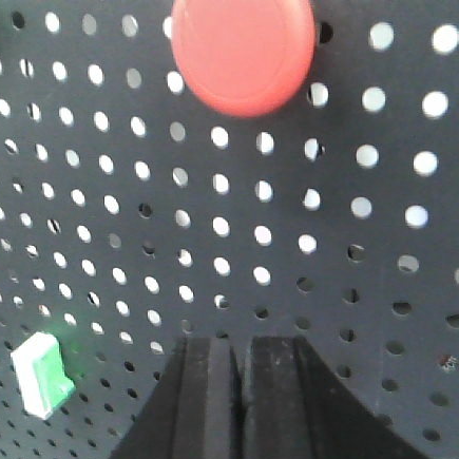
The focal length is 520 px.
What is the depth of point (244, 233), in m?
0.192
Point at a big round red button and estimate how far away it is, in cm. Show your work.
Pixel: (243, 52)
Endpoints: (175, 58), (311, 58)
Apparent size = 311 - 175 = 136 px
Actual size ≈ 3.8 cm
Depth = focal length × actual size / apparent size = 520 × 3.8 / 136 = 14.5 cm
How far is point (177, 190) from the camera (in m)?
0.197
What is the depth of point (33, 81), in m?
0.208
